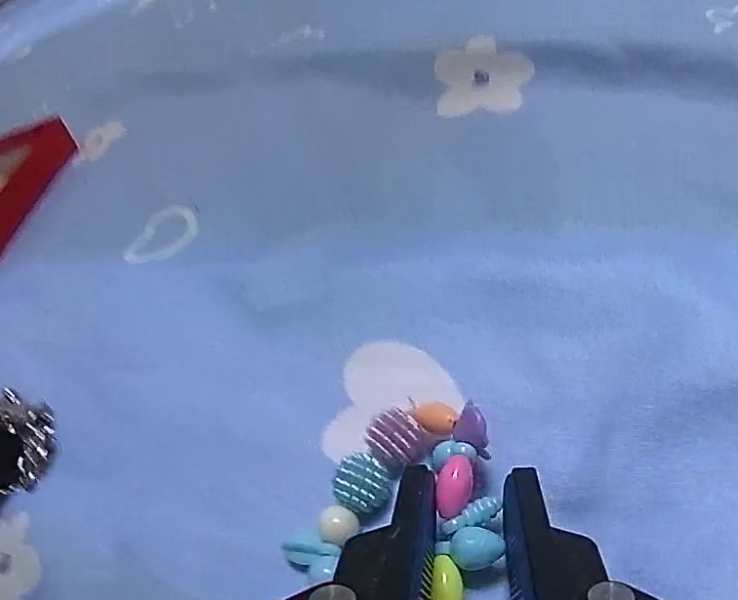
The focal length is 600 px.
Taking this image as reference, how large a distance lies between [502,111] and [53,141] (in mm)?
281

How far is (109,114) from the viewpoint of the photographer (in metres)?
0.36

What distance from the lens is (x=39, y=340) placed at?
0.24 meters

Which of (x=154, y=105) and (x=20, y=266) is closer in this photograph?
(x=20, y=266)

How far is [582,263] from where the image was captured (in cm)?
16.2

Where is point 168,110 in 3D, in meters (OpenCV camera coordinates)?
(-0.121, -0.111, 0.329)

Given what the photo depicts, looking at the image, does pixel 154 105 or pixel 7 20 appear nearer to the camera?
pixel 154 105

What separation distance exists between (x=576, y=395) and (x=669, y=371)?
24 millimetres

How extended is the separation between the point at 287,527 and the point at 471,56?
0.21 metres

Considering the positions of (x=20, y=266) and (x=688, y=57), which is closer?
(x=688, y=57)

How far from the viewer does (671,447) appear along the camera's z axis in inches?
4.62

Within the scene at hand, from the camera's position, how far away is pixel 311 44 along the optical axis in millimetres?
318

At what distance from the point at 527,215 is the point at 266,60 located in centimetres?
20.9

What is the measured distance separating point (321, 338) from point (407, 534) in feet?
0.29

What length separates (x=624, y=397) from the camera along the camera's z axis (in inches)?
5.10

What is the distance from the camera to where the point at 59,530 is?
0.17m

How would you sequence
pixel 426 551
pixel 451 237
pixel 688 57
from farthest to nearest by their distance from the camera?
1. pixel 688 57
2. pixel 451 237
3. pixel 426 551

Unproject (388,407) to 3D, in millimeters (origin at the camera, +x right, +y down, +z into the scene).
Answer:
(5, 27, 152)

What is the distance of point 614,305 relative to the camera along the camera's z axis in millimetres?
148

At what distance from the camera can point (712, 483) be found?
0.11 meters

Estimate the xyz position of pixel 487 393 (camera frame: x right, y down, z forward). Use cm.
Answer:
(2.9, 2.3, 14.5)

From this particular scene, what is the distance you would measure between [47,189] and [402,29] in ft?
0.76

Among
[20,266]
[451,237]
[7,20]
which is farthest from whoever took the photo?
[7,20]
